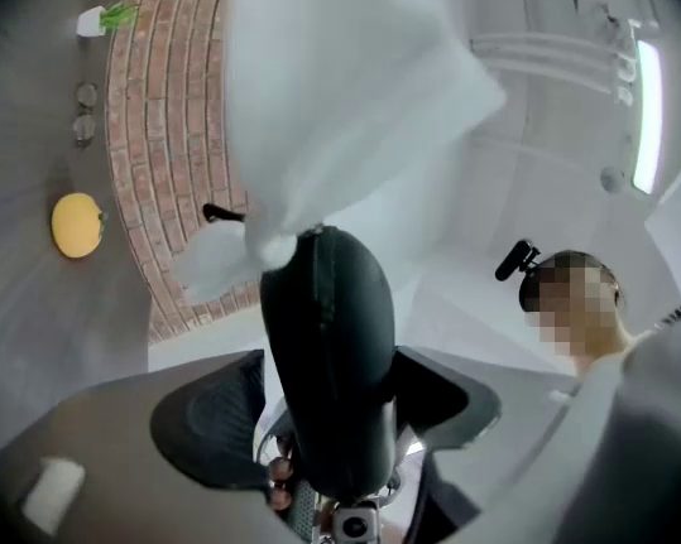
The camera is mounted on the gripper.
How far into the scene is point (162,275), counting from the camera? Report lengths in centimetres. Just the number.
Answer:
51.9
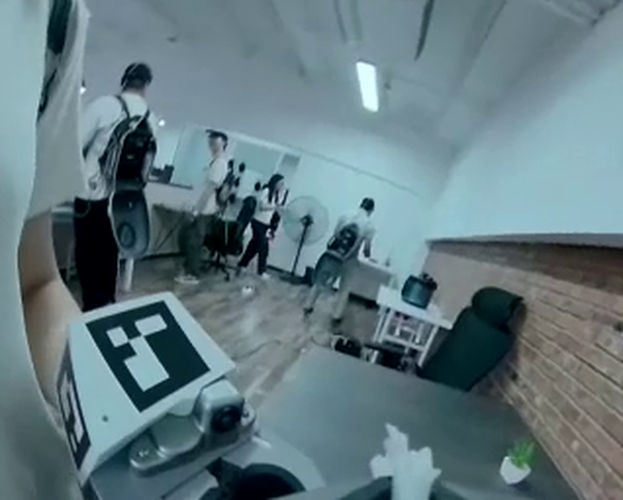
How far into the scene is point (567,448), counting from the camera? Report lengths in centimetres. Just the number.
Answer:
46.6
